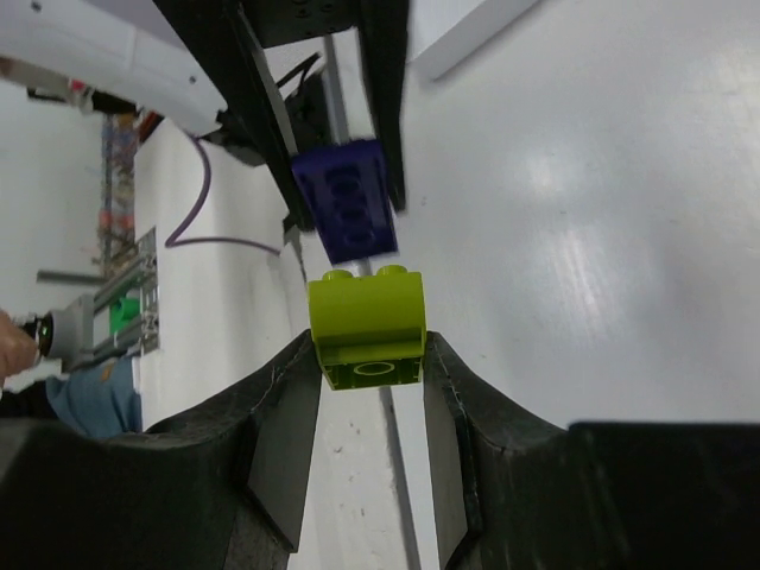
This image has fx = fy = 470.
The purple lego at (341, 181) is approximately 2.9 cm in width.
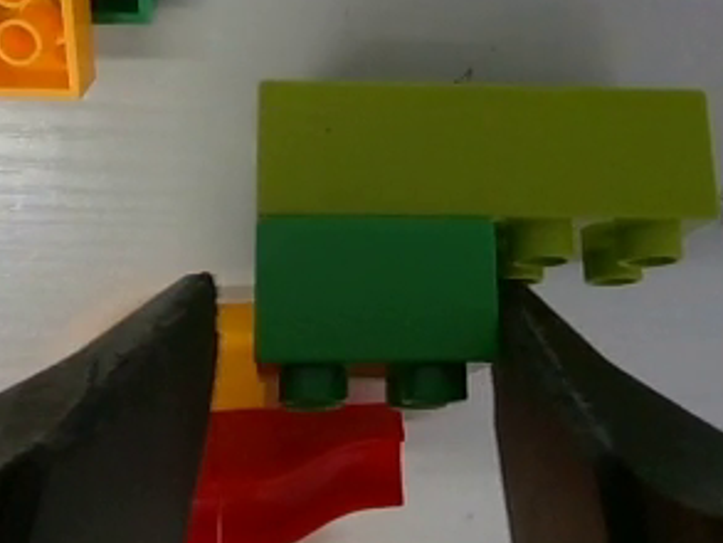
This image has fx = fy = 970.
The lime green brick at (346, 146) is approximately 1.8 cm in width.
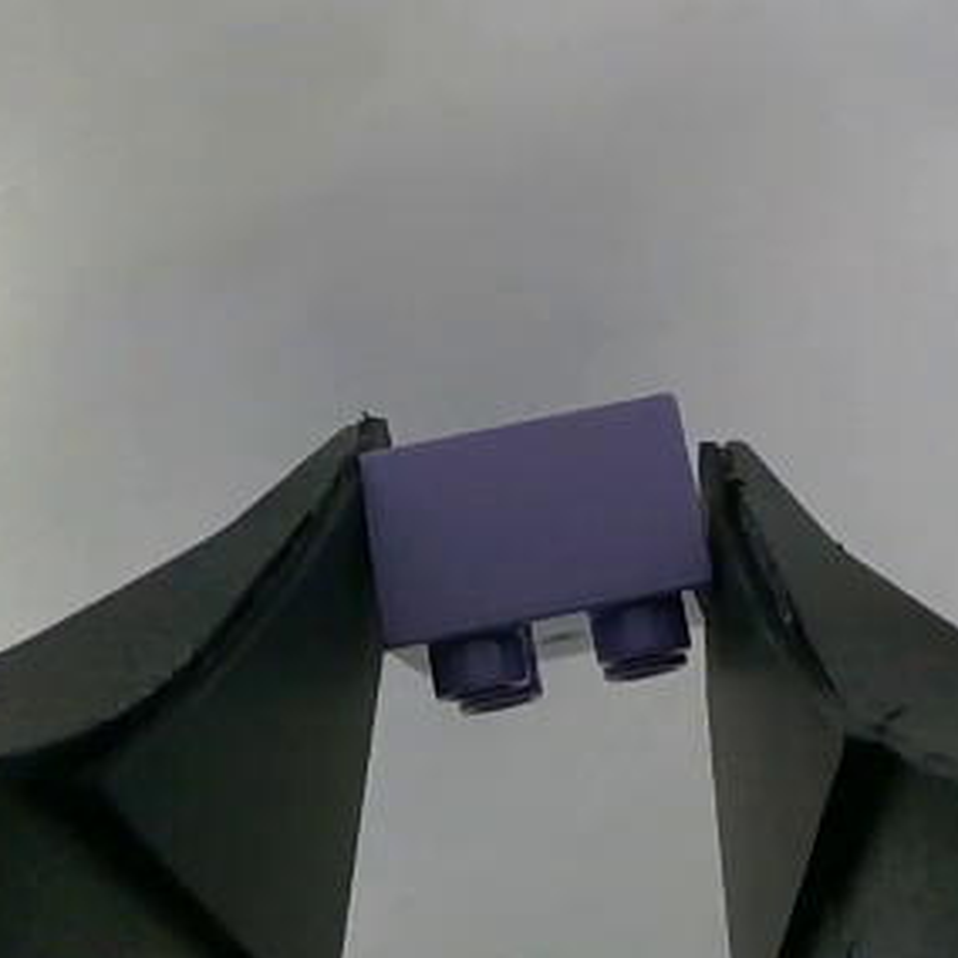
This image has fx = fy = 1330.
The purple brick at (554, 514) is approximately 1.8 cm in width.
